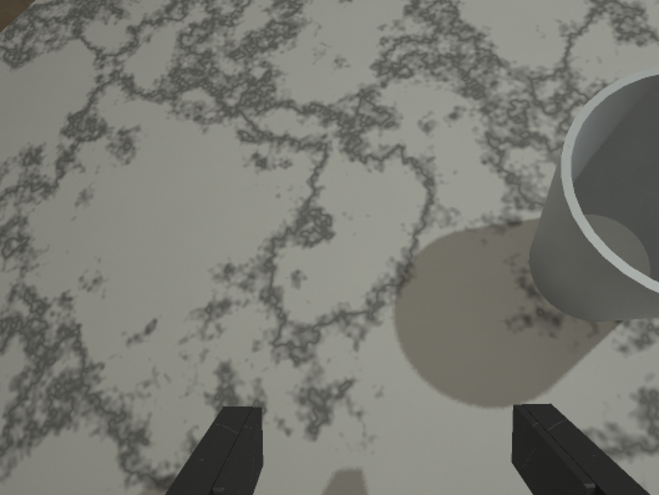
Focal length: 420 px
| the cup at (652, 200) ↔ pixel (530, 55) distance | 4.8 inches |
| pixel (40, 101) ↔ pixel (520, 227) distance | 13.4 inches |
| distance pixel (222, 62) to pixel (644, 423) | 12.6 inches |
